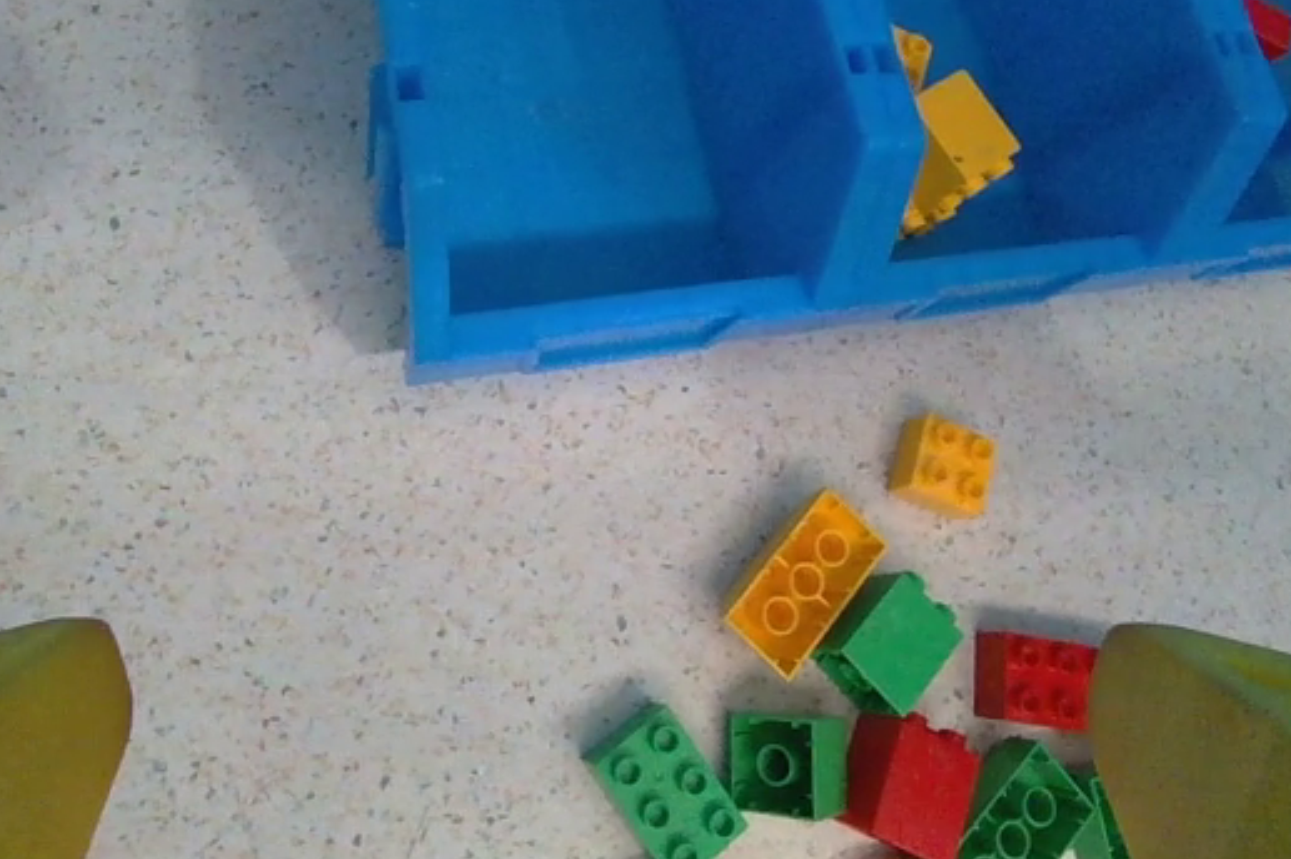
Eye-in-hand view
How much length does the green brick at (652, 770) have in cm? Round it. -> 5 centimetres
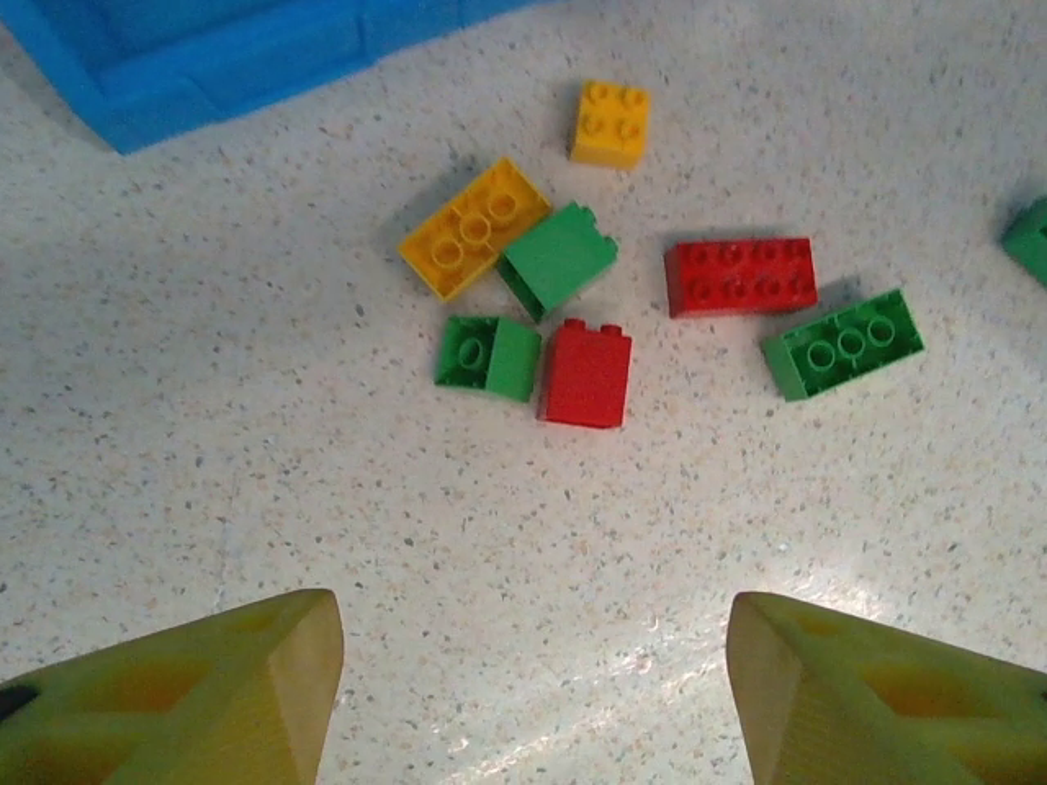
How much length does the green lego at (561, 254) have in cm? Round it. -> 5 centimetres
